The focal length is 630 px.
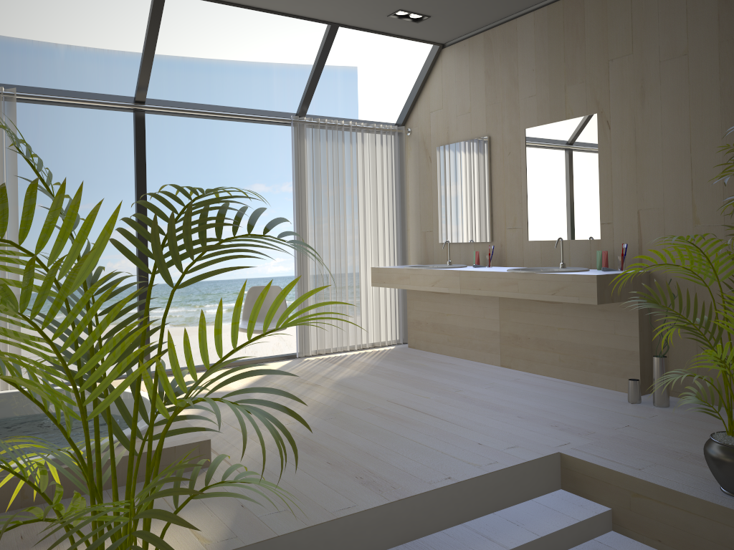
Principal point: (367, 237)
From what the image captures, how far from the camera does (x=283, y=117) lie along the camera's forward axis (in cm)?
550

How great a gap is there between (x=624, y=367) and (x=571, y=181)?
52.6 inches

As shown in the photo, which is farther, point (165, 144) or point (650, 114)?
point (165, 144)

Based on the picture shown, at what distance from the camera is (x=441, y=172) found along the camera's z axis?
5698mm

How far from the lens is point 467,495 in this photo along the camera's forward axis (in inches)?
104

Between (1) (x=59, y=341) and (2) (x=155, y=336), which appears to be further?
(2) (x=155, y=336)

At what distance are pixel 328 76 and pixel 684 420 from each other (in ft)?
45.9

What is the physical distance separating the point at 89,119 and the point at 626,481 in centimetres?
1415

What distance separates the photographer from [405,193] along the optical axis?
19.9 ft

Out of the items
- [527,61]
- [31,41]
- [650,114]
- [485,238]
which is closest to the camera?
[650,114]

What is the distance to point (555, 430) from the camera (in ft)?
10.8

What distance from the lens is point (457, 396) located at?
160 inches

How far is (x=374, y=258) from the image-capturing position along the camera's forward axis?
5.91 meters

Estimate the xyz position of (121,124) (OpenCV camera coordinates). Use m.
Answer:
(-5.62, -2.58, 14.53)

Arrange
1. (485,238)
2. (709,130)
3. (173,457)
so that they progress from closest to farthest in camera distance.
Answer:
(173,457) < (709,130) < (485,238)

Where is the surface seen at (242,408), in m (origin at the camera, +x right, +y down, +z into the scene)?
(-0.22, 0.30, 1.12)

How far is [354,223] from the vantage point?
578 centimetres

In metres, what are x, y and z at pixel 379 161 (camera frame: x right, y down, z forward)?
(0.12, -0.71, 5.93)

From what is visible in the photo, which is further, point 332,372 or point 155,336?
point 155,336

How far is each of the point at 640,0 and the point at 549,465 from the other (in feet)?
9.70

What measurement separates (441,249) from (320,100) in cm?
1109

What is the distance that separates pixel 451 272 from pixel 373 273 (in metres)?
1.08

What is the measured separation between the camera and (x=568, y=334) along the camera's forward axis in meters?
4.40
